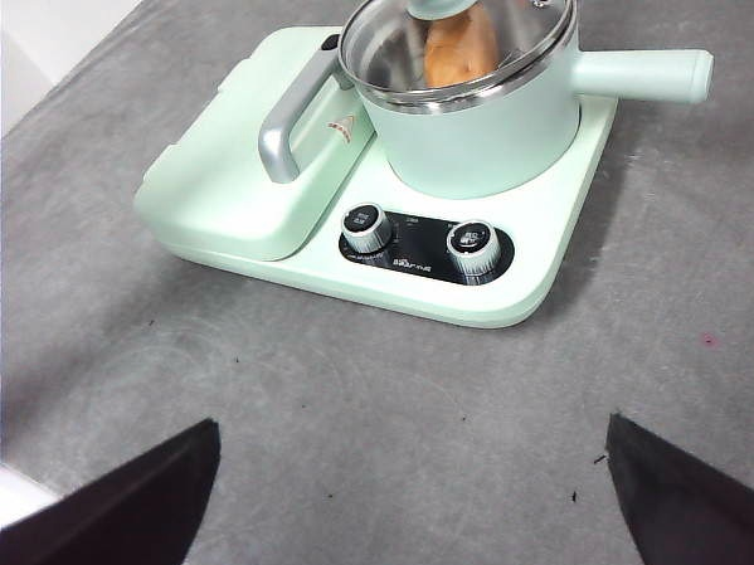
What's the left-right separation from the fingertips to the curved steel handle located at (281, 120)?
9.6 cm to the left, more or less.

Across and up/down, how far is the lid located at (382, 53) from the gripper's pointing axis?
The gripper should go 2.3 cm to the left and 9.0 cm up.

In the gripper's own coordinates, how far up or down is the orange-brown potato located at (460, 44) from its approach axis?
It's 9.4 cm up.

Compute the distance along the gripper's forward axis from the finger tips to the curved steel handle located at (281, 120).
Roughly 32.9 cm ahead of the tips.

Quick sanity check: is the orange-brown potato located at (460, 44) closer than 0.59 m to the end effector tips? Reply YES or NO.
YES.

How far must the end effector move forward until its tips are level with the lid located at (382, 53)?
About 34.8 cm, forward only.

